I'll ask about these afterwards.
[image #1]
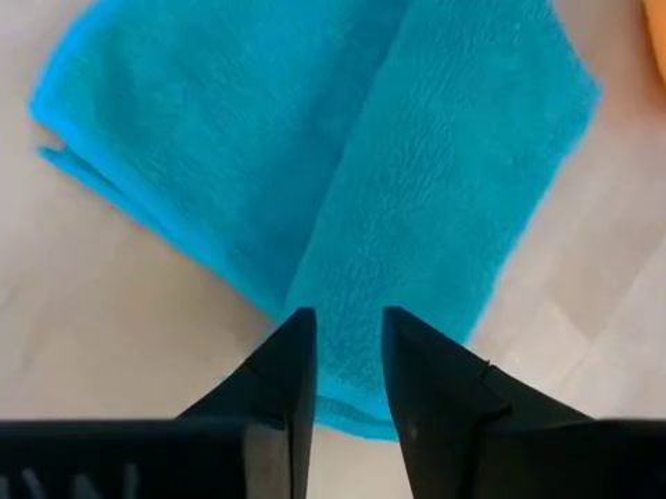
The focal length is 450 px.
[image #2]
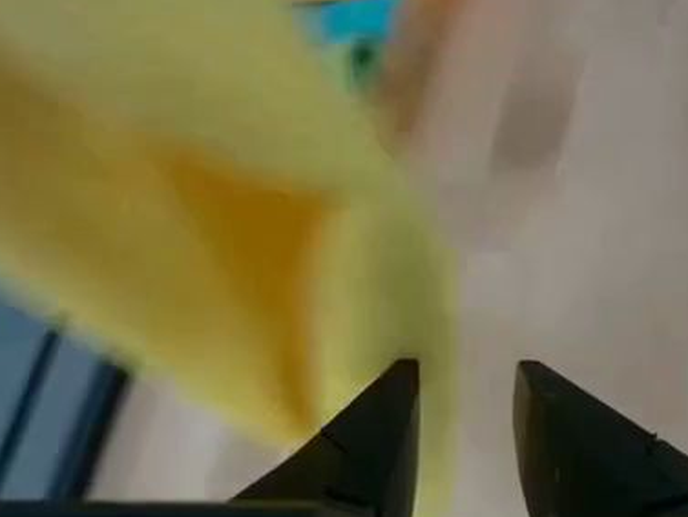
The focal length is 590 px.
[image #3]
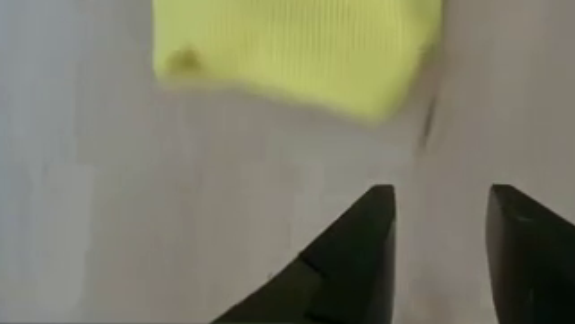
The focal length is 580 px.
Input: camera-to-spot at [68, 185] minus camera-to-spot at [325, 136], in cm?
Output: Around 3.8 cm deeper.
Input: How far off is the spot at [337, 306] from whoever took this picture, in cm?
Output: About 6.4 cm from the camera.
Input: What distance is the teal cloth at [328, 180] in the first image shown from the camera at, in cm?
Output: It's roughly 15.1 cm from the lens.
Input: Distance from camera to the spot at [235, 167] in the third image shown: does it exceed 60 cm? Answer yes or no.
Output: No
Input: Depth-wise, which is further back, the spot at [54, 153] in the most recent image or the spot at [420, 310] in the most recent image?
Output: The spot at [54, 153] in the most recent image, I'd say.
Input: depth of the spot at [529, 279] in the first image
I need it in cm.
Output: 19.7 cm from the camera.
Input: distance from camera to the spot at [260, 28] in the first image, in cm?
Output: Its depth is about 13.7 cm.
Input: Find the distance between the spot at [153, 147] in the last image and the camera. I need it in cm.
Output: It's about 27.1 cm away.
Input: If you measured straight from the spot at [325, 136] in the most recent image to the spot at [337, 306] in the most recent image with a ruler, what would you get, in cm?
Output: Estimated: 18.5 cm.
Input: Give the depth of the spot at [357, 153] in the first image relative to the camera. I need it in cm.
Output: That's 15.1 cm.
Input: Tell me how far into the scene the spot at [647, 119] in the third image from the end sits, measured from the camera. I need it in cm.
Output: It's roughly 21.4 cm from the lens.
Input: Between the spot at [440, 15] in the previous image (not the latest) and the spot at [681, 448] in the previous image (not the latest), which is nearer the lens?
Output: Going with the spot at [681, 448] in the previous image (not the latest).
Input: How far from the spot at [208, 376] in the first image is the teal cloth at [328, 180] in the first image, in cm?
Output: Somewhere around 7.6 cm.
